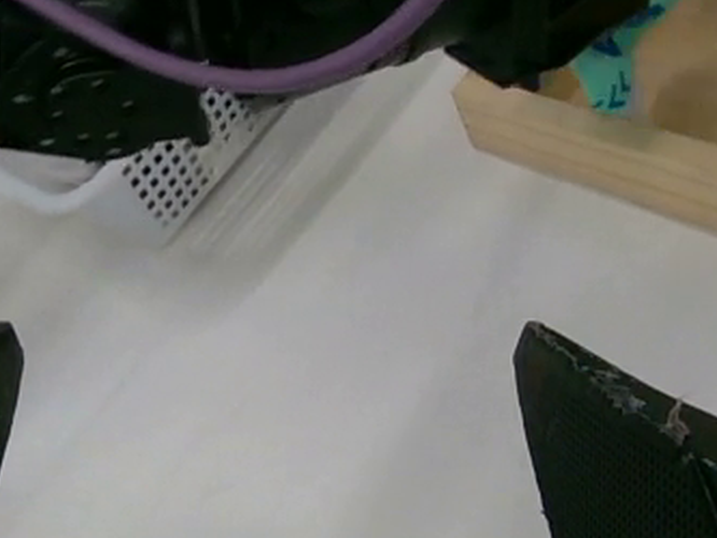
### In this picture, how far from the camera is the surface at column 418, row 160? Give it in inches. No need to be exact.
21 in

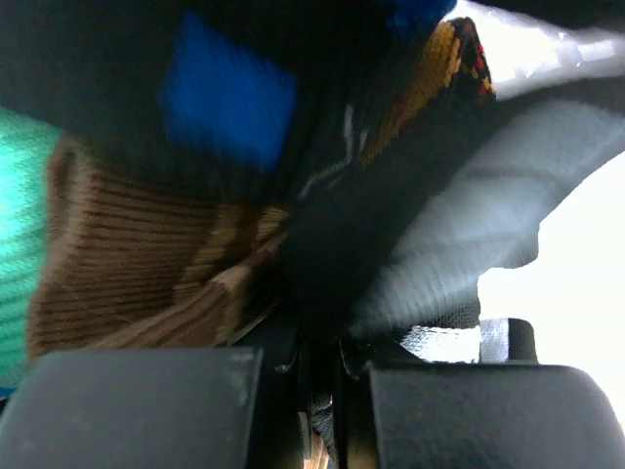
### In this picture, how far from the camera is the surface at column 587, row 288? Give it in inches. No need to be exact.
10 in

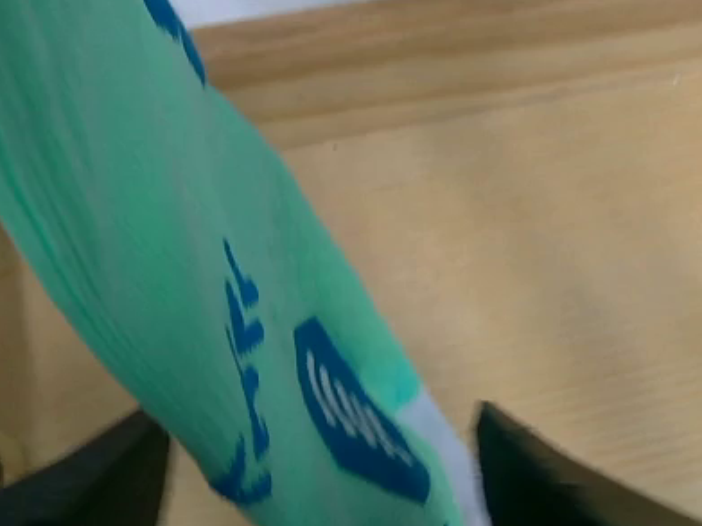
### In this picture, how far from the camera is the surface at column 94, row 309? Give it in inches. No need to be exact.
3 in

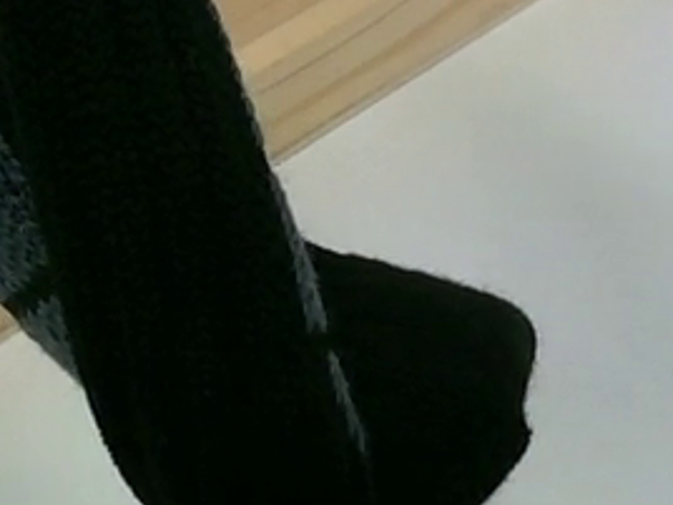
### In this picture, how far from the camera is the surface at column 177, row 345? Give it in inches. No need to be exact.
3 in

